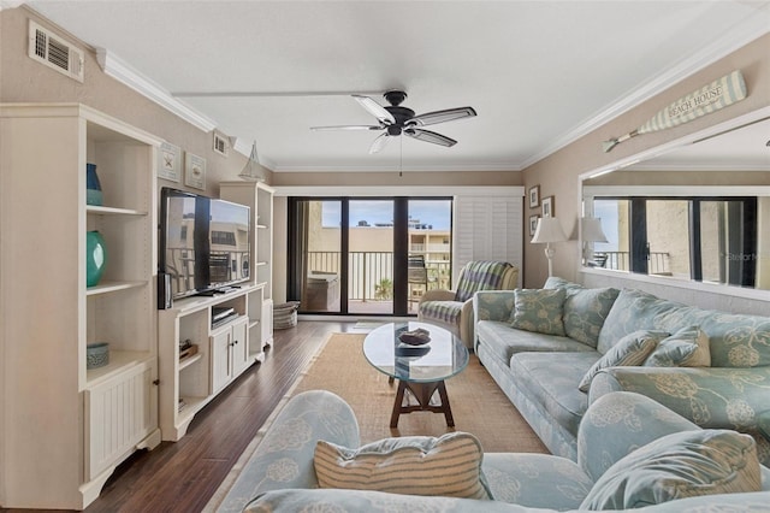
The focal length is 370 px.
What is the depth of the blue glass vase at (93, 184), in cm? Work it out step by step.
Edges: (94, 163), (94, 205)
Physical span ≈ 22.7 cm
Span in the image = 205 − 163 = 42 px
Distance = focal length × physical span / span in the image = 370 × 22.7 / 42 = 200.0 cm
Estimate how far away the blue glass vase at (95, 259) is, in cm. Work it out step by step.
Edges: (96, 230), (96, 285)
Physical span ≈ 29.2 cm
Span in the image = 285 − 230 = 55 px
Distance = focal length × physical span / span in the image = 370 × 29.2 / 55 = 196.4 cm
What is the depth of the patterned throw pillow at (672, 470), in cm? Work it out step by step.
Edges: (581, 503), (762, 477)
Physical span ≈ 32.9 cm
Span in the image = √((762 − 581)² + (503 − 477)²) = 183 px
Distance = focal length × physical span / span in the image = 370 × 32.9 / 183 = 66.5 cm
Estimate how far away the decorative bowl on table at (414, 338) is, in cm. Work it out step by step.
Edges: (398, 339), (429, 334)
Physical span ≈ 23.2 cm
Span in the image = √((429 − 398)² + (339 − 334)²) = 31 px
Distance = focal length × physical span / span in the image = 370 × 23.2 / 31 = 276.9 cm
